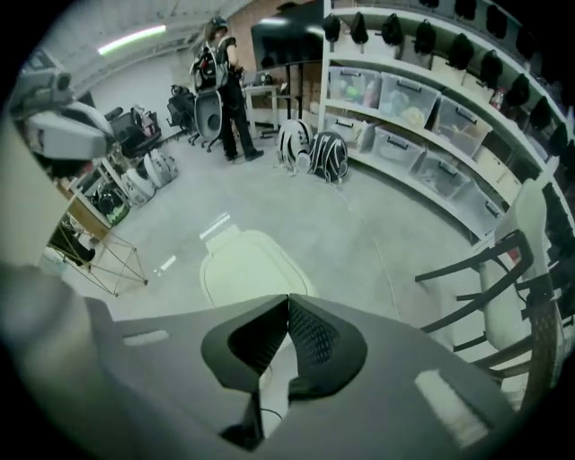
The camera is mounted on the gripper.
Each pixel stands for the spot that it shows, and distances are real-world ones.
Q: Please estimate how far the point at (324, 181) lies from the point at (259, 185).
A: 57.9 cm
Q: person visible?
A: yes
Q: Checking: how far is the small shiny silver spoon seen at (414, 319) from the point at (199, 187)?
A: This photo doesn't show any small shiny silver spoon.
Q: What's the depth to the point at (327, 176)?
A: 110.5 cm
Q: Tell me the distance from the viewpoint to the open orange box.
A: No open orange box in view, so I can't say.
